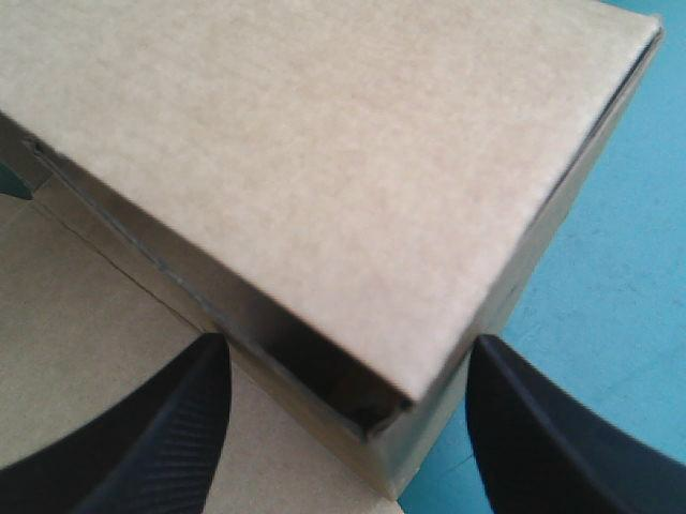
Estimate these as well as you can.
Taking depth into account, what's the distance between the surface at (x=670, y=19) and the surface at (x=555, y=277) (mm)? Leave out the unit. -> 191
As seen in the photo, which lies farther from the camera: the surface at (x=18, y=331) or the surface at (x=483, y=429)? -> surface at (x=18, y=331)
Say the depth of the surface at (x=632, y=118). (Unit: mm) Leave out the unit. -> 309
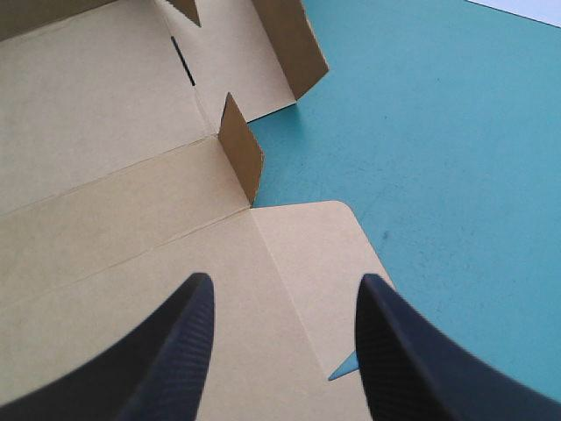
Taking depth into account, what's the distance between the surface at (x=303, y=143) and the surface at (x=465, y=150) (mm)? Leave out the unit. -> 183
As seen in the photo, which lies farther from the camera: the surface at (x=303, y=143) or the surface at (x=267, y=343)? -> surface at (x=303, y=143)
Say the depth of the surface at (x=74, y=266). (Unit: mm) Leave out the unit. -> 420
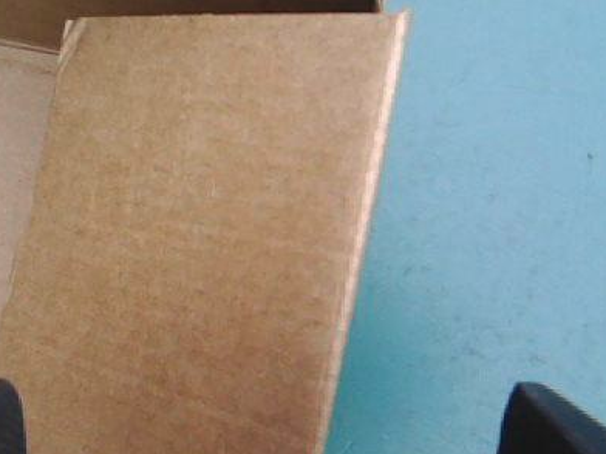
Taking depth into account, what's the distance between the surface at (x=351, y=76) and the surface at (x=6, y=405) (mm)? Leave out the unit. -> 91
As seen in the photo, which lies farther from the camera: the surface at (x=6, y=405) or the surface at (x=461, y=111)? -> surface at (x=461, y=111)
Say the depth of the surface at (x=351, y=76). (Unit: mm) Leave out the unit. -> 156
